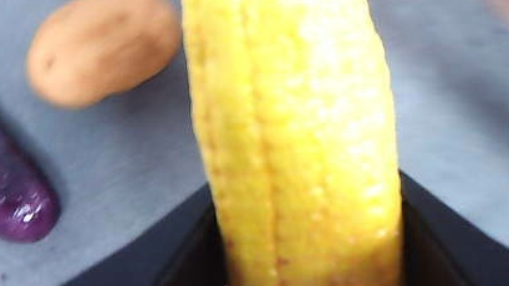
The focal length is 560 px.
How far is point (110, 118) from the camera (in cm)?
36.5
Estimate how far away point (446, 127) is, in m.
0.388
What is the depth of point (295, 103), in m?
0.108
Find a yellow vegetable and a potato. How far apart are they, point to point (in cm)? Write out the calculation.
Yellow vegetable: at (293, 103), depth ≈ 10.8 cm
Potato: at (110, 39), depth ≈ 33.1 cm
Difference across the image ≈ 11.7 cm
Depth difference = 33.1 - 10.8 = 22.3 cm
Straight-line distance = √(difference across the image² + depth difference²) = √(11.7² + 22.3²) = 25.2 cm
